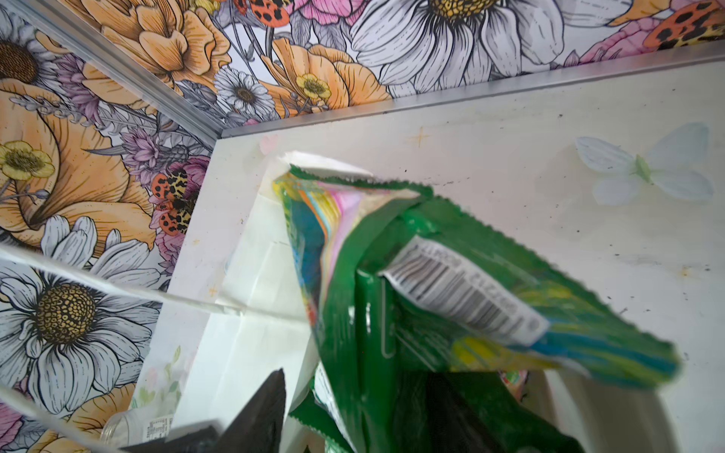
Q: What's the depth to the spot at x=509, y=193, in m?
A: Roughly 0.317 meters from the viewpoint.
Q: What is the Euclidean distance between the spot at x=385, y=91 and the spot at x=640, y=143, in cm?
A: approx 34.2 centimeters
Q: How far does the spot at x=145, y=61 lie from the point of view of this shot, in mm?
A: 505 millimeters, roughly.
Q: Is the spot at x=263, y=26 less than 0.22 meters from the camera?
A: No.
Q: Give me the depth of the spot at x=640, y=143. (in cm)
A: 27.5 centimeters or so.
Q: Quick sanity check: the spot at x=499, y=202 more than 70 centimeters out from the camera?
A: No.
